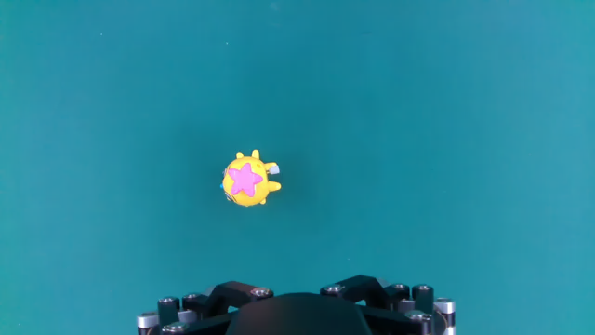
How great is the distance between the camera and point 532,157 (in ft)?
1.494

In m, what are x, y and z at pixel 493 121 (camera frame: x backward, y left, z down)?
(-0.453, -0.207, -0.056)

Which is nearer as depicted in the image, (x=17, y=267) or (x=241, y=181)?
(x=241, y=181)

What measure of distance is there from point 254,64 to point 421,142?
0.649 ft

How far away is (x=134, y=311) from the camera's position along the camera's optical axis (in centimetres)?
45.3

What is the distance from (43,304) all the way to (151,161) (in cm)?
19.3

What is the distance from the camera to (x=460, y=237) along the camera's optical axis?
45.6 centimetres

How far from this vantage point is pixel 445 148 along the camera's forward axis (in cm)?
45.3

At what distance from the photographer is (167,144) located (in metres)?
0.449

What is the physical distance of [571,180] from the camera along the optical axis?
45.7 centimetres

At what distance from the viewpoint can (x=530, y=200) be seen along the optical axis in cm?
45.7

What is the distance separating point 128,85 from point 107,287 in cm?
21.7

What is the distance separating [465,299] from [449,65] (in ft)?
0.830

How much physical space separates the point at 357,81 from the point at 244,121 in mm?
129

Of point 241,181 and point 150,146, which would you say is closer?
point 241,181

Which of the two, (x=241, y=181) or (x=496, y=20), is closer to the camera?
(x=241, y=181)

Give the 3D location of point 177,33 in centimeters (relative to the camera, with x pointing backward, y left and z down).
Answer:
(-44.5, 13.1, -14.7)

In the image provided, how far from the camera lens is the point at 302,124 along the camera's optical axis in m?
0.450

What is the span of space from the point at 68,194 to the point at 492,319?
47.6 cm

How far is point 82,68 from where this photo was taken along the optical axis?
44.5cm

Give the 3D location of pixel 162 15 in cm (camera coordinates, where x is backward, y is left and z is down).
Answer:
(-44.5, 14.6, -16.7)
